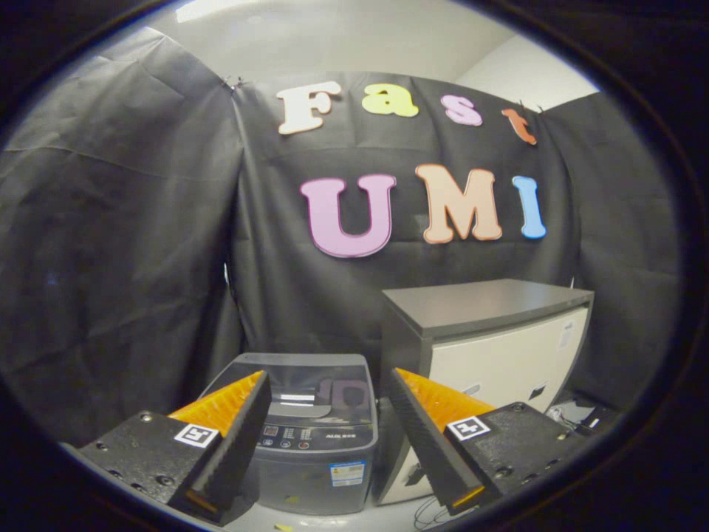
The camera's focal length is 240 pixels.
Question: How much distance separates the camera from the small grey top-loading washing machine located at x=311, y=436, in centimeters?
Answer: 29.5 cm

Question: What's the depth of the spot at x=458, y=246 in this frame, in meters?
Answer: 0.711 m

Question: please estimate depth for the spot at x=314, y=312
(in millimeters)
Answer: 722 mm

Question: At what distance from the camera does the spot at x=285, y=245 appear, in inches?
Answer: 27.6 in

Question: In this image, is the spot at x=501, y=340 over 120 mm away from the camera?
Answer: Yes

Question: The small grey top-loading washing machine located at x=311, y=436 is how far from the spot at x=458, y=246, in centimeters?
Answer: 69.0 cm

